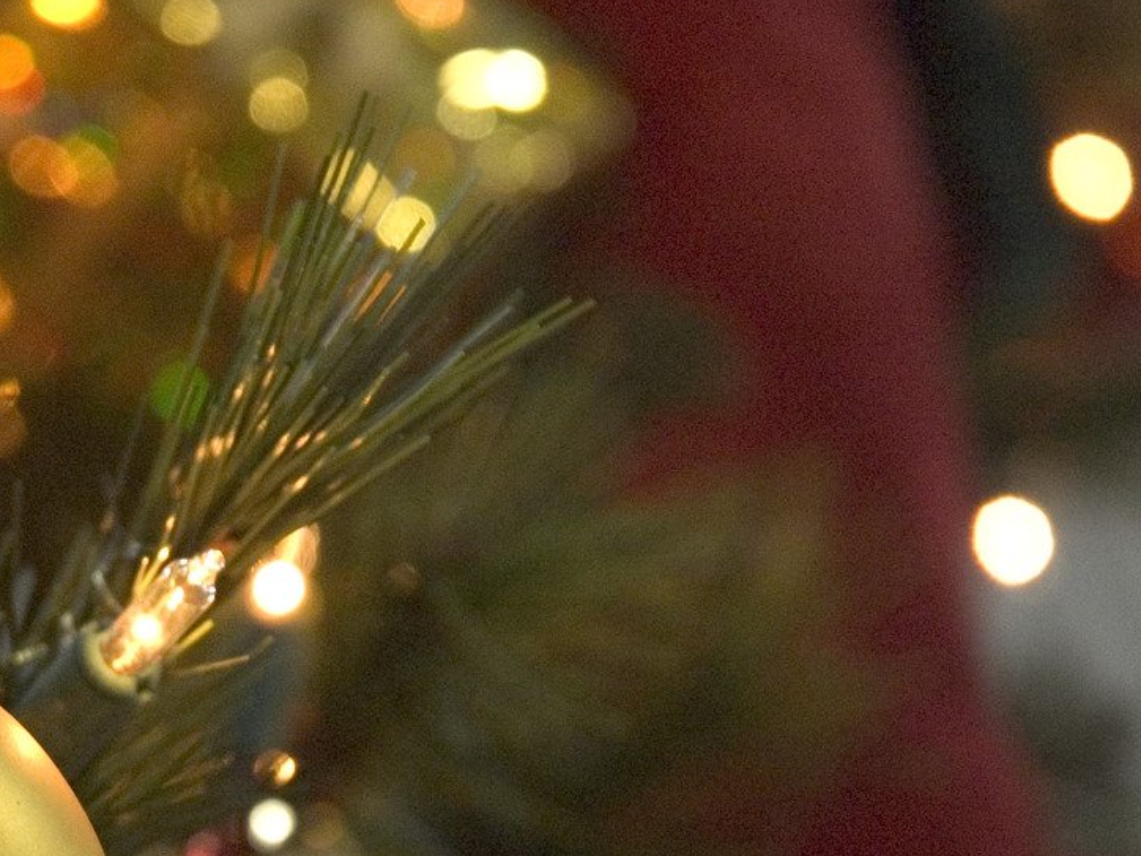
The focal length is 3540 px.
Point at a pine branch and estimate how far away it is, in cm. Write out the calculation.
Pixel: (230, 473)
Edges: (14, 705), (478, 216)
Size in the image = √((478 - 14)² + (705 - 216)²) = 674 px
Physical size ≈ 6.6 cm
Depth = focal length × physical size / size in the image = 3540 × 6.6 / 674 = 34.7 cm
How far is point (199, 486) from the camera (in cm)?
34.8
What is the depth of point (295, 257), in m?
0.34
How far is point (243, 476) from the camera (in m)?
0.35
